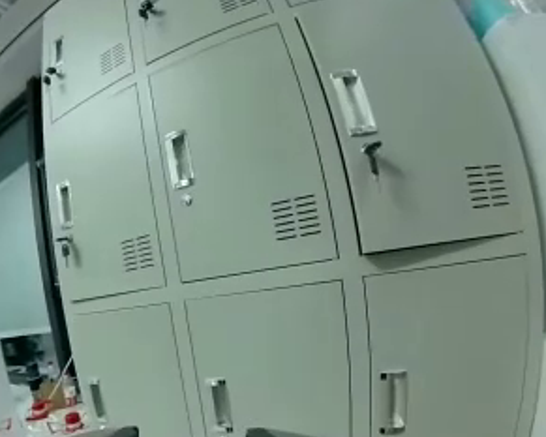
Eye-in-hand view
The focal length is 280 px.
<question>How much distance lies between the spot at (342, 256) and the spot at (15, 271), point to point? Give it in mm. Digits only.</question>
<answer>2090</answer>
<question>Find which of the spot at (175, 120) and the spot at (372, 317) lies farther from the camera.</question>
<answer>spot at (175, 120)</answer>
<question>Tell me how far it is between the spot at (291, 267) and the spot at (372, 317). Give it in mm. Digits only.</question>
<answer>143</answer>
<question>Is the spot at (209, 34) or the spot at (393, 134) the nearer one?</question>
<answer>spot at (393, 134)</answer>
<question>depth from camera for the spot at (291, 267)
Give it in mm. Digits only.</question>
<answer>441</answer>
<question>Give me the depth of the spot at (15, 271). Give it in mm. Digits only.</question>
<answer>1403</answer>
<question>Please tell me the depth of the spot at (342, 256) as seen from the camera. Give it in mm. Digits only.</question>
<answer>433</answer>
